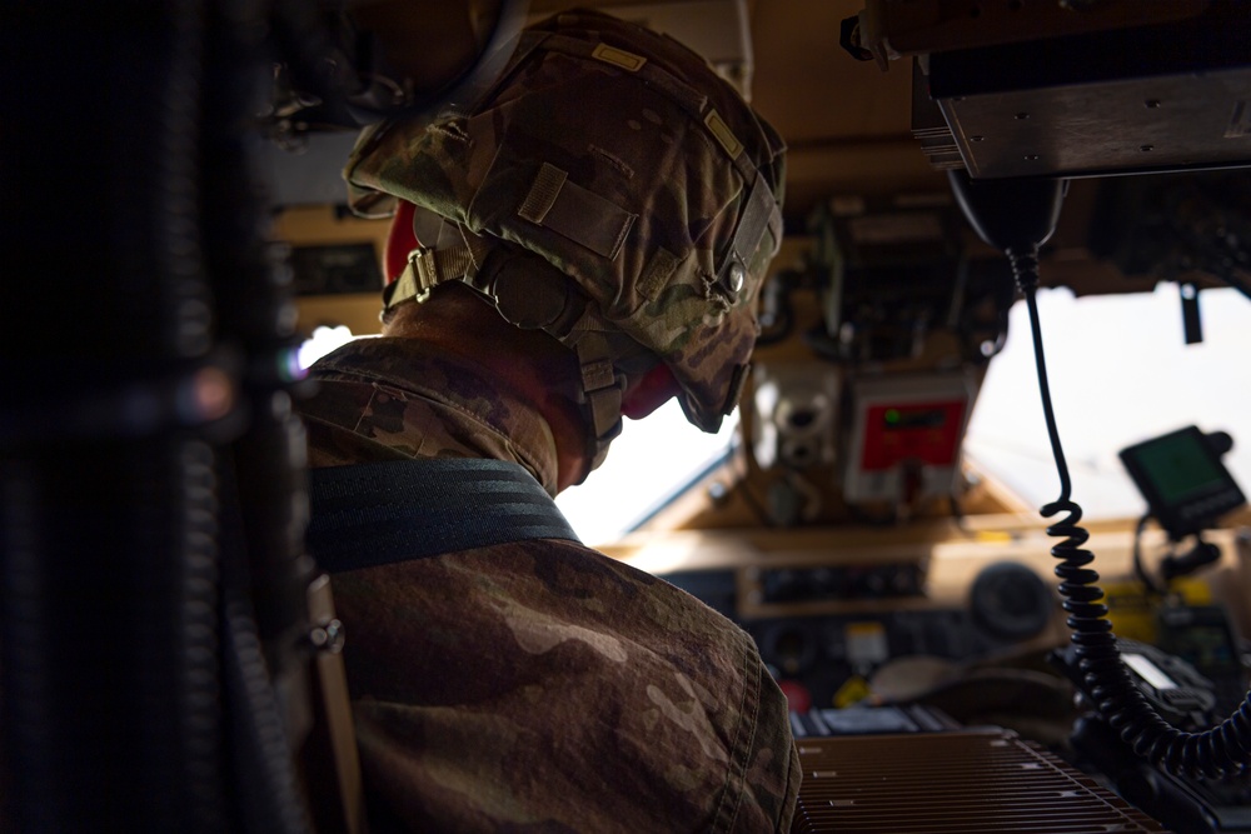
Q1. I need the width of the camouflage helmet. Answer in centimeters. No need to be exact. Number only.
A1. 27

Q2. How wide should I open the fingers to get around the green display screen? Answer in centimeters. No need to be exact. Number only.
A2. 10

Q3. I'd like the distance from the camera to the camouflage helmet. Answer in centimeters. No need to be exact. Number only.
A3. 85

Q4. How far is the green display screen from where the picture was taken? Answer in centimeters. No need to be exact. Number only.
A4. 147

